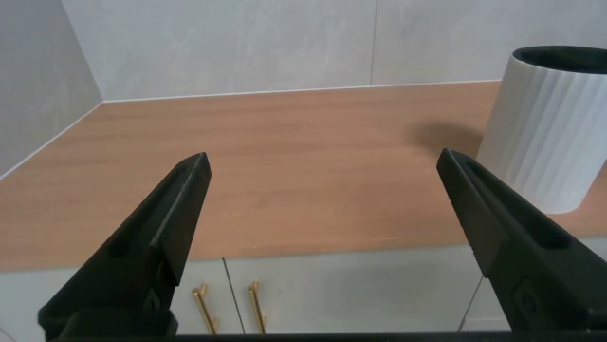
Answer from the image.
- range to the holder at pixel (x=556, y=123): 36.0 centimetres.
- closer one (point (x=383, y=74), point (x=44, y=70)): Point (x=44, y=70).
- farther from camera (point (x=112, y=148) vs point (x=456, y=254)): Point (x=112, y=148).
